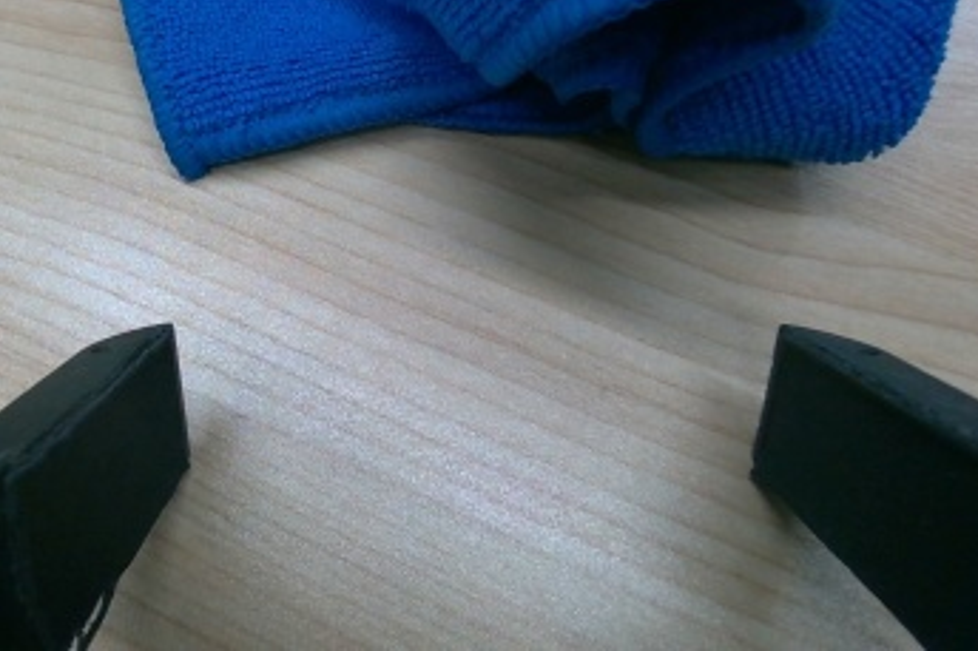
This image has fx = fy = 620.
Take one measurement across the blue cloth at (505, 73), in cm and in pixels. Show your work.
True span ≈ 17.9 cm
Edges: (143, 73), (936, 73)
Apparent span = 936 − 143 = 793 px
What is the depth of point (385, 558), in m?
0.123
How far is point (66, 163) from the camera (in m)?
0.165
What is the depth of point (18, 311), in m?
0.147
